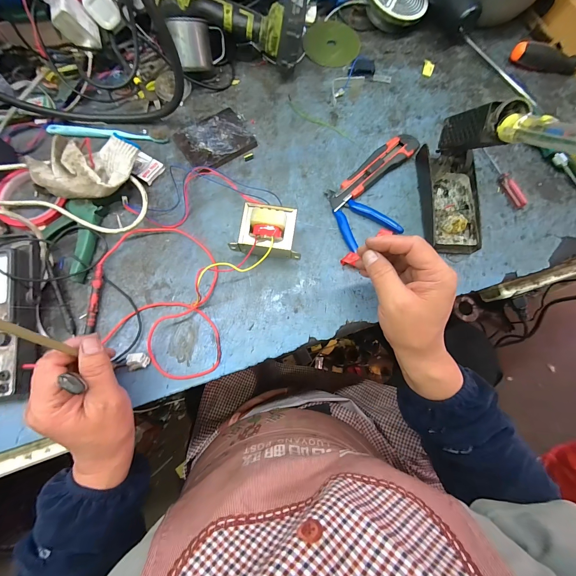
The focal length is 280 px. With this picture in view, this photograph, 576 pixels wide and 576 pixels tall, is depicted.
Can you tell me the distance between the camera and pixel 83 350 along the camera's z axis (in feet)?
0.874

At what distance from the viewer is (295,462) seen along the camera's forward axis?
0.291 metres

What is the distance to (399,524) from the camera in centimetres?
21.1

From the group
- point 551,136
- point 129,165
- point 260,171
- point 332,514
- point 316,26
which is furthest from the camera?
point 316,26

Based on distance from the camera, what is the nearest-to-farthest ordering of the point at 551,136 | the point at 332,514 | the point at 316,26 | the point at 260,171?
1. the point at 332,514
2. the point at 551,136
3. the point at 260,171
4. the point at 316,26

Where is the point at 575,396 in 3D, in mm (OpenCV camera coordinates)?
(1147, 434, 1129)

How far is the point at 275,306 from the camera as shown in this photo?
0.376 m

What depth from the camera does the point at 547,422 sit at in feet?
3.781

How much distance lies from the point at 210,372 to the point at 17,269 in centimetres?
25.1

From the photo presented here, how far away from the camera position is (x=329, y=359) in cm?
114.1

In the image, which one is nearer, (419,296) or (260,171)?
(419,296)

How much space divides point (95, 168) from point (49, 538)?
16.02 inches

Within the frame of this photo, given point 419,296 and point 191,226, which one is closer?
point 419,296

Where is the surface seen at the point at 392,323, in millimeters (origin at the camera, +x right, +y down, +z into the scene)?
(103, 35, 279)

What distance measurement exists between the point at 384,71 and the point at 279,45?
0.196 m

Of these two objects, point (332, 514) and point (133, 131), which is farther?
point (133, 131)

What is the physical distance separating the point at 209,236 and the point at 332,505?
0.337 metres

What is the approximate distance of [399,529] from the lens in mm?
206

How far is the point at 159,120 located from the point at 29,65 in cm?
24.1

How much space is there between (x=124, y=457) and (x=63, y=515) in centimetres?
6.0

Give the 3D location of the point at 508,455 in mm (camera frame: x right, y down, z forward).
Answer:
(230, 174, 295)

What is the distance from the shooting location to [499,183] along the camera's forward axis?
44.0 centimetres

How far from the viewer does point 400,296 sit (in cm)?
26.9
